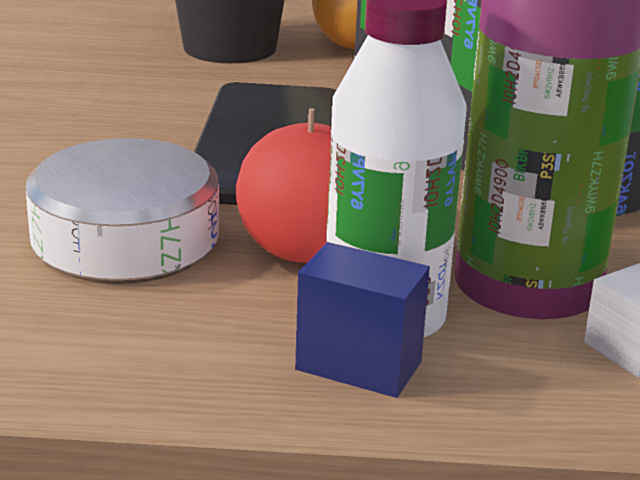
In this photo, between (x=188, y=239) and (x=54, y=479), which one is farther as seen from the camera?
(x=188, y=239)

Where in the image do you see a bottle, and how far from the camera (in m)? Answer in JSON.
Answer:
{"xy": [399, 145], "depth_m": 0.450}

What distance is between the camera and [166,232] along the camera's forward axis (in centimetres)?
51.5

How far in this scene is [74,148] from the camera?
56.3cm

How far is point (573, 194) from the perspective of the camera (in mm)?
484

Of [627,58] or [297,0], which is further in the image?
[297,0]

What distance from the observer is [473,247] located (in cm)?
51.3

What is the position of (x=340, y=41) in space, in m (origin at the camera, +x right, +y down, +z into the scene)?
(0.013, -0.128, 0.786)

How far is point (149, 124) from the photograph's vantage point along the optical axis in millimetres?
680

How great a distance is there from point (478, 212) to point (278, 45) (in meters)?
0.336

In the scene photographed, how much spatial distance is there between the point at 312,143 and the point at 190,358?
109mm

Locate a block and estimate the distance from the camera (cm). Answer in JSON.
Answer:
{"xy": [361, 318], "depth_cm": 44.8}

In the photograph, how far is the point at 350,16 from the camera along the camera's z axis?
0.767 m

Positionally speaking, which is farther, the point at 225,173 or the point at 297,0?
the point at 297,0

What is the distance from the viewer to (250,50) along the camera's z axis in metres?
0.770

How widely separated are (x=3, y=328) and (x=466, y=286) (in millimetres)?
195

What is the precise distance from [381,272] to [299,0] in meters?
0.483

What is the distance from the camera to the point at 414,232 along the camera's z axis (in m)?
0.468

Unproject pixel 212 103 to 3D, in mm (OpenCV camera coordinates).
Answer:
(-63, -80, 711)
